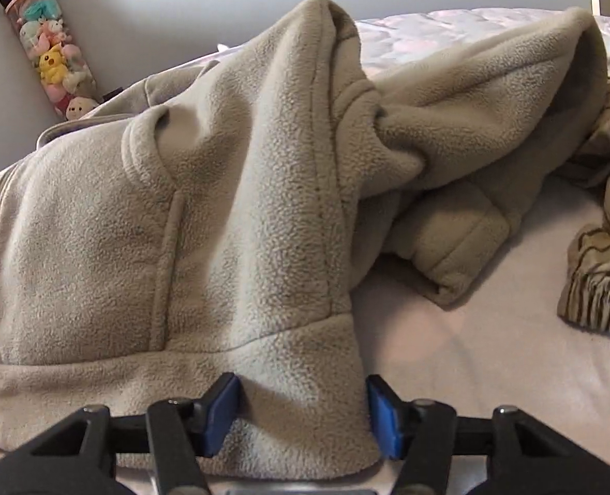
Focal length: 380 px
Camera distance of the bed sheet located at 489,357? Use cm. ~15.0 cm.
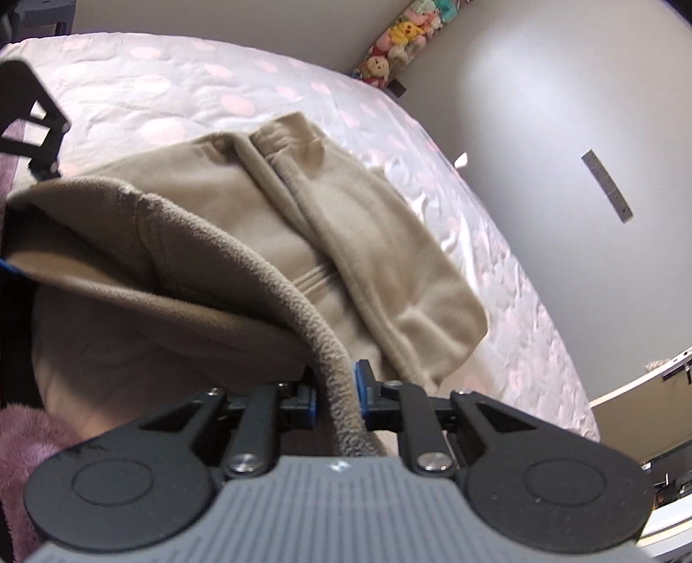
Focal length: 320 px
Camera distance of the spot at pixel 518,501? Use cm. ~4.1 cm.
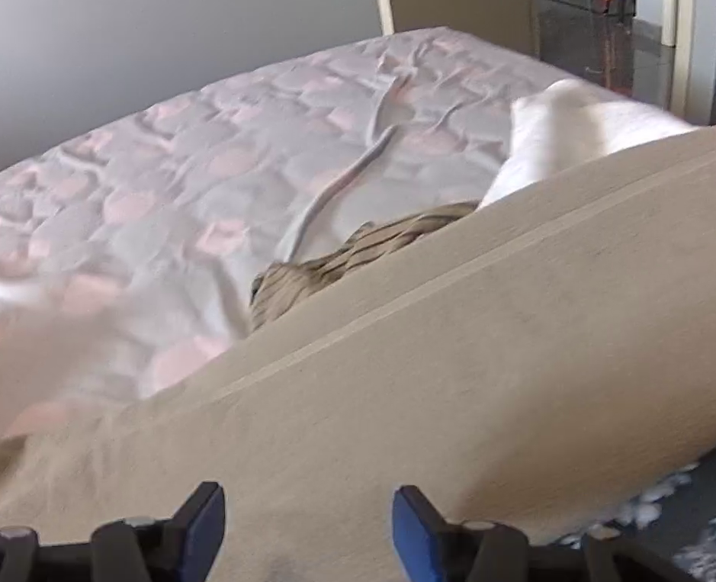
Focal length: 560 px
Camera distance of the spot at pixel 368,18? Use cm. ~176.1 cm.
